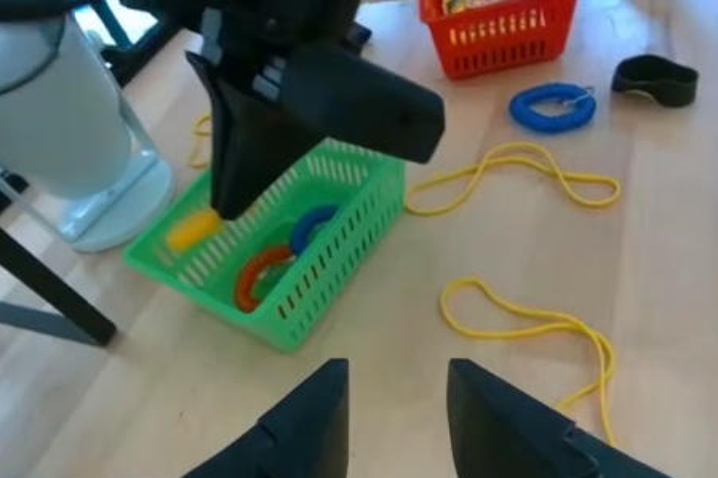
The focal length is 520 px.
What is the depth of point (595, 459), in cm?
6.5
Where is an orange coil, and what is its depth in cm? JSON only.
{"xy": [277, 254], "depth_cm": 31.6}
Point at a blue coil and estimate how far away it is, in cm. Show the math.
Location: (570, 95)
Endpoints: (509, 108), (595, 108)
Apparent size = 595 − 509 = 86 px
Real size ≈ 5.5 cm
Depth = focal length × real size ÷ apparent size = 520 × 5.5 ÷ 86 = 33.3 cm
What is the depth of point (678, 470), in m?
0.205
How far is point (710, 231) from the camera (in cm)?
26.7
